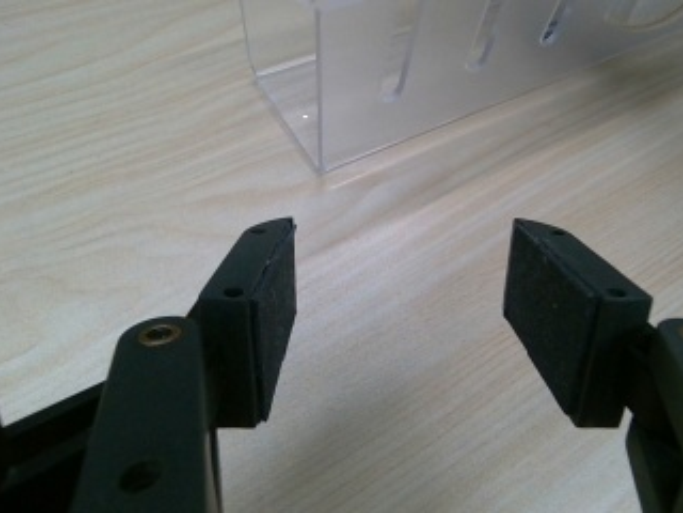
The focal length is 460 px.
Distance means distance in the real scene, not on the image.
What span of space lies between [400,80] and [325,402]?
112 mm

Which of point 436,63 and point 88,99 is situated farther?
point 88,99

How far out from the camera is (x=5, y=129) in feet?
0.63

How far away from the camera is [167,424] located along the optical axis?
5.7cm

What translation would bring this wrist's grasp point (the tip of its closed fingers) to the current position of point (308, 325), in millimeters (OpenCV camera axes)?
(-28, 21, 42)

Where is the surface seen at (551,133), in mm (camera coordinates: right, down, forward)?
(95, -55, 202)

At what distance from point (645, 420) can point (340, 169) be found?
140mm

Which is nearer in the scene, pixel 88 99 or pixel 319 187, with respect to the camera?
pixel 319 187

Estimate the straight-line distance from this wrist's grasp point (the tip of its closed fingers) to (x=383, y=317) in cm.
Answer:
4.7

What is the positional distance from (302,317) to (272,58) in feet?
0.40

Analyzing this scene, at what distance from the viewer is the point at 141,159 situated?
0.19 m

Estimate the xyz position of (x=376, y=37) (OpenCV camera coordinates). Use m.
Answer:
(0.011, -0.067, 0.142)

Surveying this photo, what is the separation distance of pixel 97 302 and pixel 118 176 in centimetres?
5.3

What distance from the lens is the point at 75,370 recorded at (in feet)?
0.47

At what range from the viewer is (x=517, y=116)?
8.14 inches

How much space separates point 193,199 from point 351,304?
73 millimetres

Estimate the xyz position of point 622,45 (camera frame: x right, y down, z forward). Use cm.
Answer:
(14.3, -10.7, 22.6)

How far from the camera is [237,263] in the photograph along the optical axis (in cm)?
8.9

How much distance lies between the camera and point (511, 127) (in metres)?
0.20

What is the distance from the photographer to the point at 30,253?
16.4 centimetres

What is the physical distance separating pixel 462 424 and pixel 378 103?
0.368ft

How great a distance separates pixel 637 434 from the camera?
71mm

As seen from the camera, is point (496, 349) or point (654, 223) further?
point (654, 223)

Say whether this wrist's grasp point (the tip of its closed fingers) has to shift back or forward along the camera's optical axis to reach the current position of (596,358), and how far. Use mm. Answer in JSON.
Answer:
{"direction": "back", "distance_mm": 35}

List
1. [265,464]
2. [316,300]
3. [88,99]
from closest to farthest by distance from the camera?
[265,464] < [316,300] < [88,99]

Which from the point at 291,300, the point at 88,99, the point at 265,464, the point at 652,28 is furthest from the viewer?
the point at 652,28

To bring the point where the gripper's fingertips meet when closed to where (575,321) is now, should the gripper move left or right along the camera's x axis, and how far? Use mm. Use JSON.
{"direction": "right", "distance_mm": 24}
